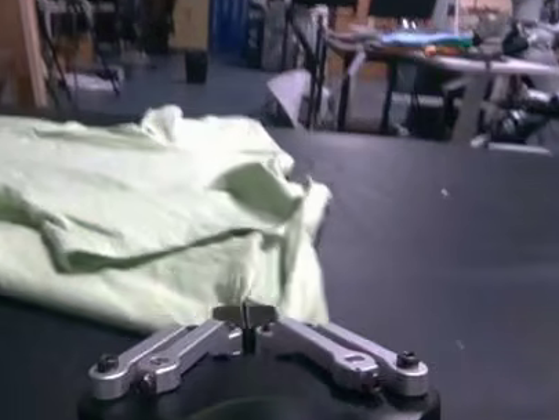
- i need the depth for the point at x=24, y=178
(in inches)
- Approximately 14.1 inches.
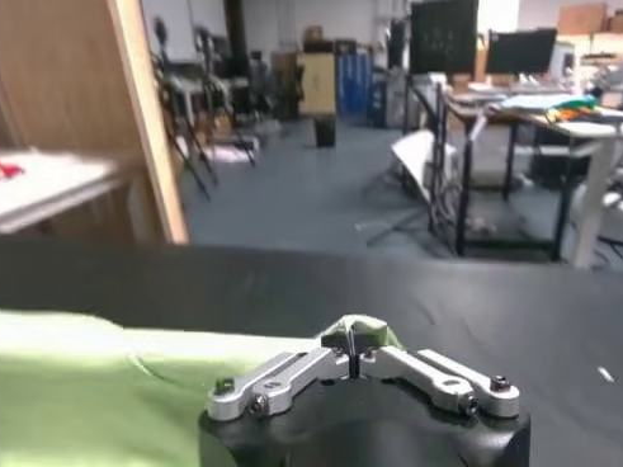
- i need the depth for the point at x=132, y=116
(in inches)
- Approximately 56.3 inches.
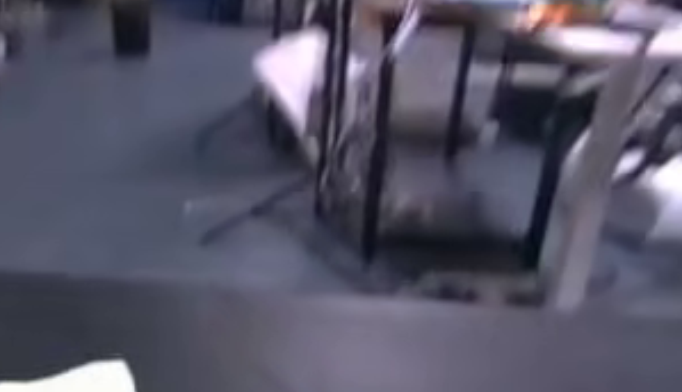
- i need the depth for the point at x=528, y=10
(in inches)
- Approximately 62.2 inches.
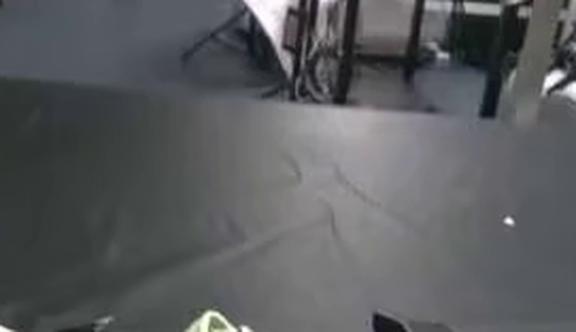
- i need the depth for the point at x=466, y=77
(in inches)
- Approximately 140.2 inches.
